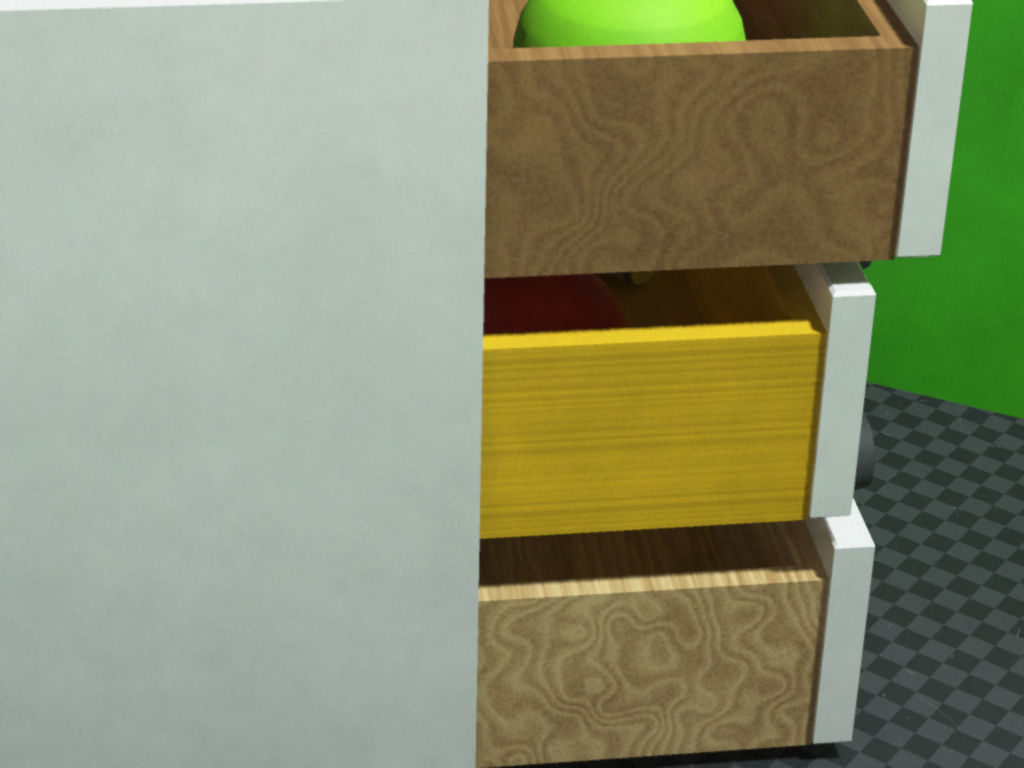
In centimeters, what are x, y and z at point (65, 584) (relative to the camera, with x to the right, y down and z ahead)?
(-12.2, 5.5, 65.8)

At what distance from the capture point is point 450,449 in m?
0.652

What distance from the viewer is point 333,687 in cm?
68.8

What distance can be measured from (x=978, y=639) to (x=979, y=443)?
4.84 inches

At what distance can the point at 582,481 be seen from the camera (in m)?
0.677

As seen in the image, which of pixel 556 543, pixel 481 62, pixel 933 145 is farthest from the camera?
pixel 556 543

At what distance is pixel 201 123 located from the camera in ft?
1.945

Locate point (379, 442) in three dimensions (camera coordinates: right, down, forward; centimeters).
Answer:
(-3.6, 1.6, 64.8)

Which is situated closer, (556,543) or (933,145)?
(933,145)

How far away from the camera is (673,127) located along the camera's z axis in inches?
24.55

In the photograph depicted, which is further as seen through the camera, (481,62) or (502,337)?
(502,337)

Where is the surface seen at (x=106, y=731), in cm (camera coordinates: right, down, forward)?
(-11.5, 9.9, 68.6)

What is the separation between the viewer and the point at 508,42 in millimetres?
767

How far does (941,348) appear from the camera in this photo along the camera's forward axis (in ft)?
3.009

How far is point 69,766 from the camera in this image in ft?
2.265

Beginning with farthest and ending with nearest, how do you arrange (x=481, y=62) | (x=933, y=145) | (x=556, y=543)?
(x=556, y=543) > (x=933, y=145) > (x=481, y=62)

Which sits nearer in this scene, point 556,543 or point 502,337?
point 502,337

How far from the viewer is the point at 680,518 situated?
0.688m

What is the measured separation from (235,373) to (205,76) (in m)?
0.085

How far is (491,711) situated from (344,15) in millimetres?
231

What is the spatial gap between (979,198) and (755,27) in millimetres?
155

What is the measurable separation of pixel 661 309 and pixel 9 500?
0.799 feet

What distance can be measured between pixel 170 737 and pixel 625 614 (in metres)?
0.136
